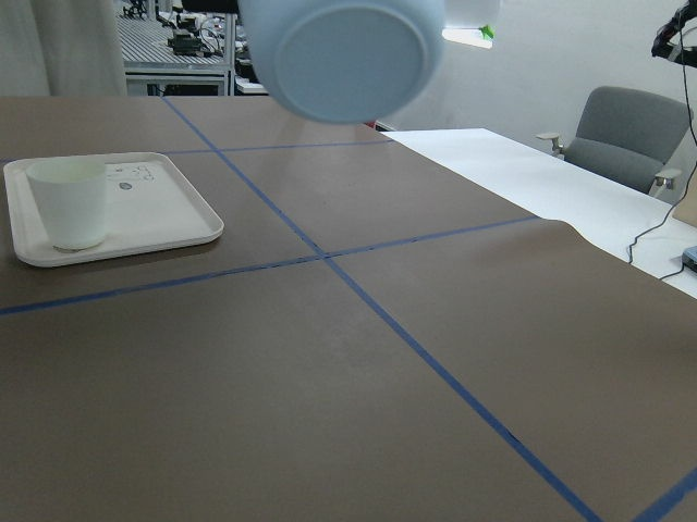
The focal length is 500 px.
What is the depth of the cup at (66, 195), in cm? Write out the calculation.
Real span ≈ 9.8 cm
Opposite edges: (66, 158), (66, 249)
Apparent span = 249 − 158 = 91 px
Depth = focal length × real span / apparent span = 500 × 9.8 / 91 = 53.8 cm
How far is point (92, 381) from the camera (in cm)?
39.1
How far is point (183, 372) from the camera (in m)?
0.412
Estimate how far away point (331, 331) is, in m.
0.484
